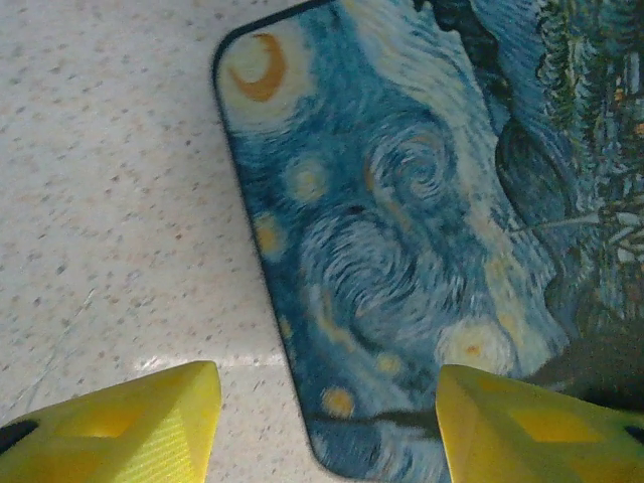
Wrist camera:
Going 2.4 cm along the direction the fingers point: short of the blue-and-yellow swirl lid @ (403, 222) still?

Yes.

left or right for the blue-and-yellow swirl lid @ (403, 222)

Right.

